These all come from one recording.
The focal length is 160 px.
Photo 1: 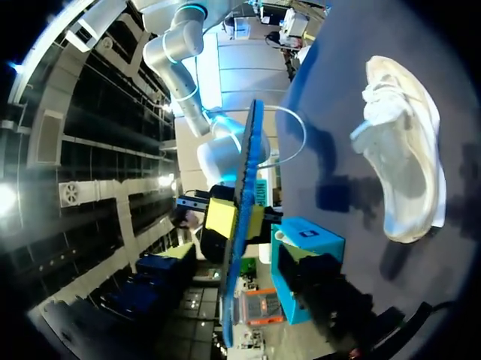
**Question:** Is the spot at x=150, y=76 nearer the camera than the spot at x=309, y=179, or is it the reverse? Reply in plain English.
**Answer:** Of the spot at x=150, y=76 and the spot at x=309, y=179, the lower depth value goes to the spot at x=309, y=179.

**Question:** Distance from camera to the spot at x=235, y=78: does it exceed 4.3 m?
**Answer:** Nope

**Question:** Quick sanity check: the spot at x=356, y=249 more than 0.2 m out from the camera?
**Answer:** Yep

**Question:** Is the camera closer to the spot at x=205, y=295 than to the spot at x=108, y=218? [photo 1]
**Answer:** Nope

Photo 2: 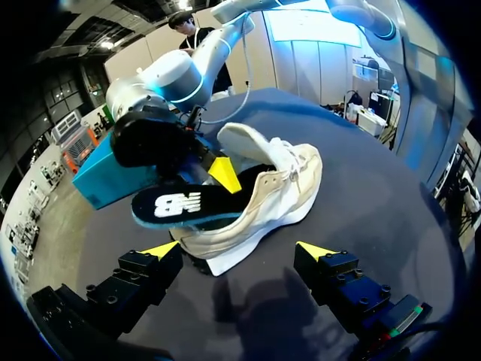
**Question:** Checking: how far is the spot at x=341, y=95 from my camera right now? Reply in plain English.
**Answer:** The spot at x=341, y=95 lies at roughly 2.05 m from the camera.

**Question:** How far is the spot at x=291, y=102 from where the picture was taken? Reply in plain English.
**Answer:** The z-distance from the camera to the spot at x=291, y=102 is 0.63 m.

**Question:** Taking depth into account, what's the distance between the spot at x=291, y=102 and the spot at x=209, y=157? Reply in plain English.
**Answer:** The spot at x=291, y=102 and the spot at x=209, y=157 sit about 0.63 m from each other.

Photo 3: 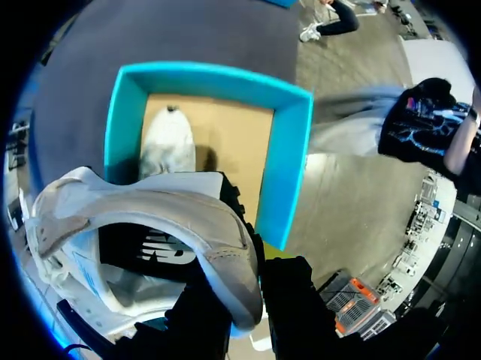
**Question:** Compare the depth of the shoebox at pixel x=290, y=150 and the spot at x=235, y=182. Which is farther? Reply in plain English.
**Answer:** Between the spot at x=235, y=182 and the shoebox at pixel x=290, y=150, the one that lies farther from the camera is the spot at x=235, y=182.

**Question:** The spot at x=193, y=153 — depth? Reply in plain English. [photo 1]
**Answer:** The camera's distance to the spot at x=193, y=153 comes out to 2.21 m.

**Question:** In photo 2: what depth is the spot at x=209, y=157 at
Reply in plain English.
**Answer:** The picture puts the spot at x=209, y=157 at a depth of 0.17 m.

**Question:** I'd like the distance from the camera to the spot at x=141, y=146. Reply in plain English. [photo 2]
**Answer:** The distance between the lens and the spot at x=141, y=146 is 0.16 m.

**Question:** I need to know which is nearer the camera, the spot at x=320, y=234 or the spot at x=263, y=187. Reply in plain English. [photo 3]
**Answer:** Comparing the spot at x=320, y=234 with the spot at x=263, y=187, the nearer to the camera is the spot at x=263, y=187.

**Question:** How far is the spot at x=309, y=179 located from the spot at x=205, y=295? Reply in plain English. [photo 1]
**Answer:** The spot at x=205, y=295 lies at a distance from the spot at x=309, y=179 of about 7.30 m.

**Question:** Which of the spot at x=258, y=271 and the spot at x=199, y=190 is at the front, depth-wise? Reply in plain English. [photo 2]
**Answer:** Out of the spot at x=258, y=271 and the spot at x=199, y=190, closest to the camera is the spot at x=199, y=190.

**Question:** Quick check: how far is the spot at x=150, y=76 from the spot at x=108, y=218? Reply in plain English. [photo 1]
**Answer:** Going straight from the spot at x=150, y=76 to the spot at x=108, y=218 covers 5.33 m.

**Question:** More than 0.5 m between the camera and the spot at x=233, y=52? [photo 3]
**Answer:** Nope

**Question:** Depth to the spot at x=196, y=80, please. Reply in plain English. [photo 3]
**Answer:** The range from the camera to the spot at x=196, y=80 is 0.20 m.

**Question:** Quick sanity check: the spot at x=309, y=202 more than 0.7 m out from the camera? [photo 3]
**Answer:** Yep

